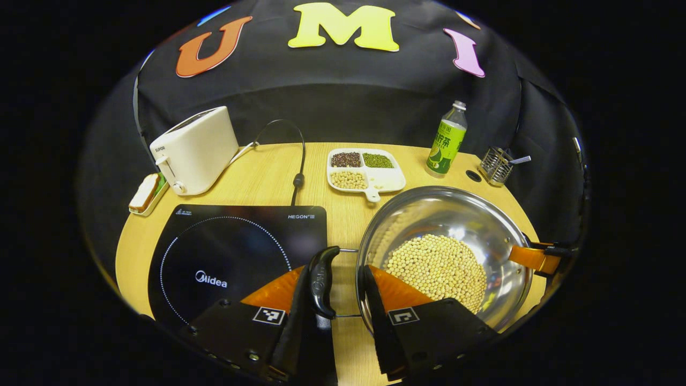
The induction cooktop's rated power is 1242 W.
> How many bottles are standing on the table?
One
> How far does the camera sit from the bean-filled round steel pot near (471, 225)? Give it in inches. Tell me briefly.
That's 7.8 inches.
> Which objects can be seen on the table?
Toaster, induction cooktop, divided dish, bottle, metal utensil holder, steel pot of beans
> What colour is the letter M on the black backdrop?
Yellow
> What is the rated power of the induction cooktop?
1242 W
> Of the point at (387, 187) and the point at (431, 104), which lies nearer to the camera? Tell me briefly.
Looks like the point at (387, 187).
